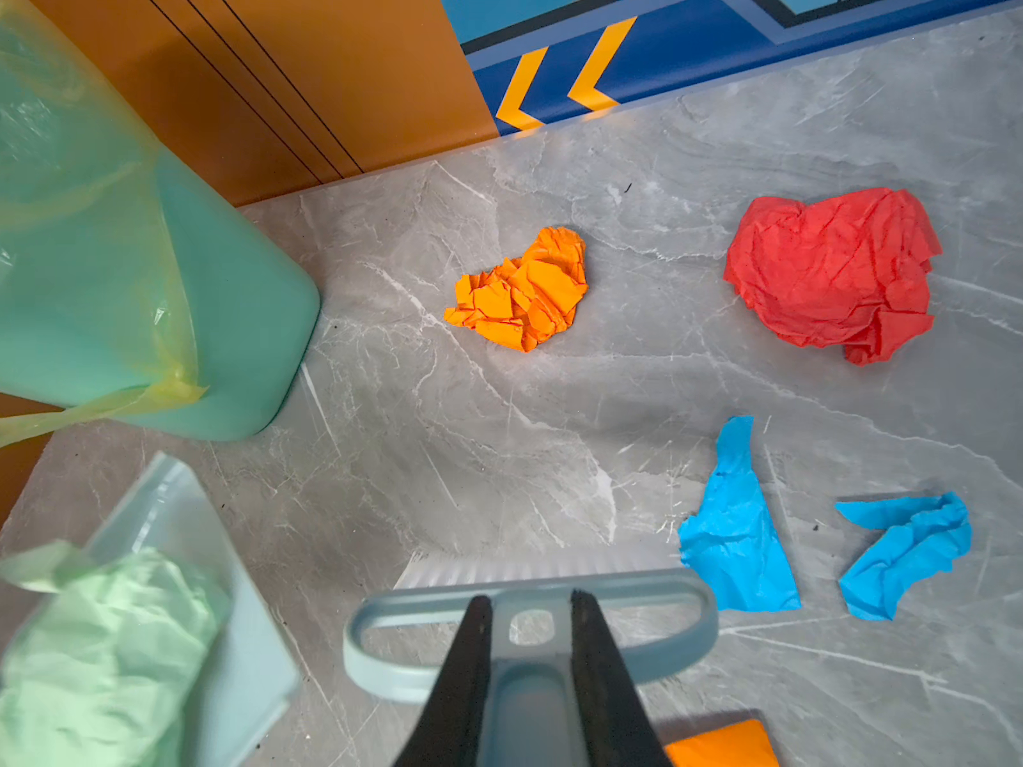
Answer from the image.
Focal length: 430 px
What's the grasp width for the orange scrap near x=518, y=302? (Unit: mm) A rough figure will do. approximately 100 mm
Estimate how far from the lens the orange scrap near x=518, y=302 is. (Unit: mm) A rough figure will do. approximately 351 mm
